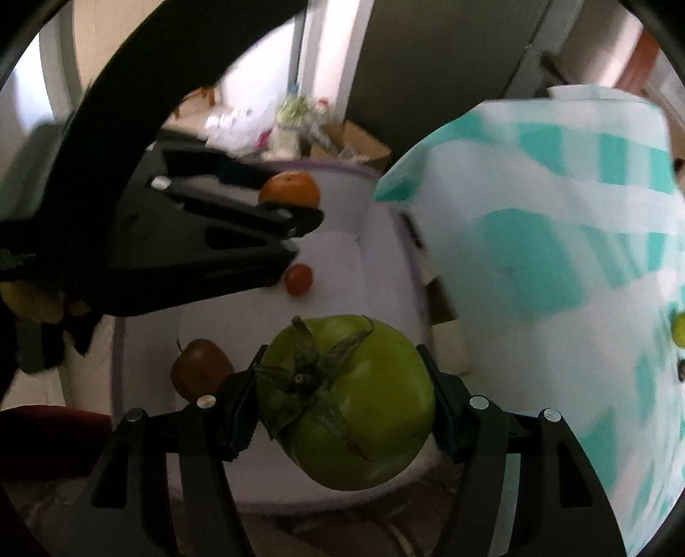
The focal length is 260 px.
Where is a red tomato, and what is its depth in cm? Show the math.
Position in the image: (298, 279)
Opposite edges: (298, 264), (298, 297)
Apparent span = 297 - 264 = 33 px
Actual span: about 4.0 cm
Depth = focal length * actual span / apparent span = 260 * 4.0 / 33 = 31.5 cm
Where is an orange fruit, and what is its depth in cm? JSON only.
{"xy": [289, 188], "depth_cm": 15.6}
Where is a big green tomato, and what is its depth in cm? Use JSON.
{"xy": [381, 389], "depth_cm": 7.4}
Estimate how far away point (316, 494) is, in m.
0.21
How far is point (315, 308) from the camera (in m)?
0.32
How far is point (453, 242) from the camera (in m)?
0.13
